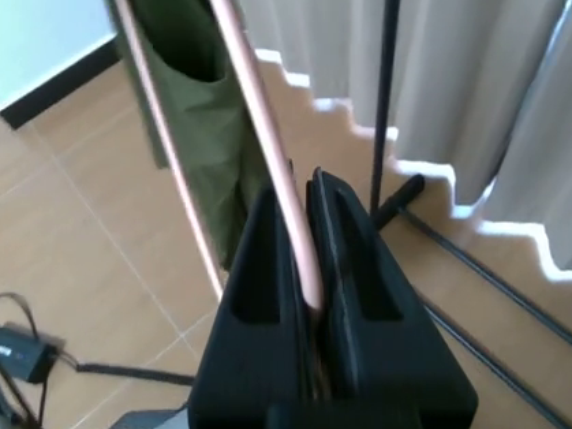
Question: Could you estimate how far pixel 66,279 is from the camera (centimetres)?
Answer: 126.0

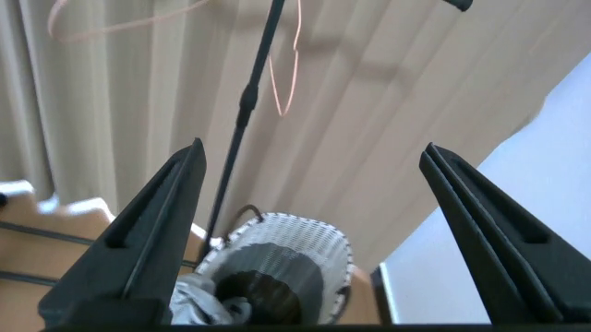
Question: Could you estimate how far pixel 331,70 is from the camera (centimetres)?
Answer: 81.7

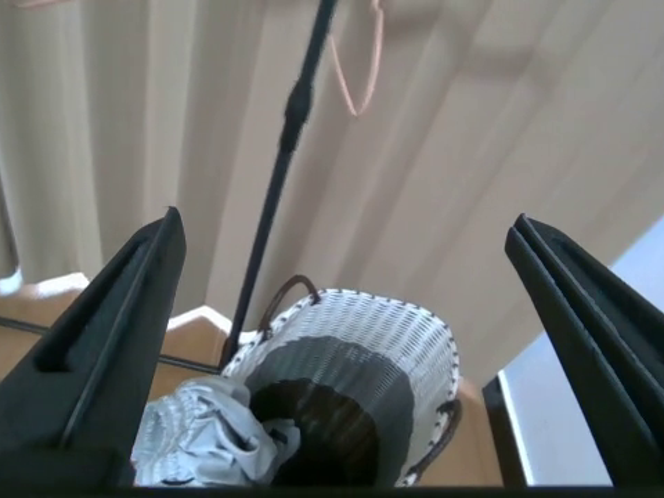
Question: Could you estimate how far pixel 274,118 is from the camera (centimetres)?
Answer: 86.4

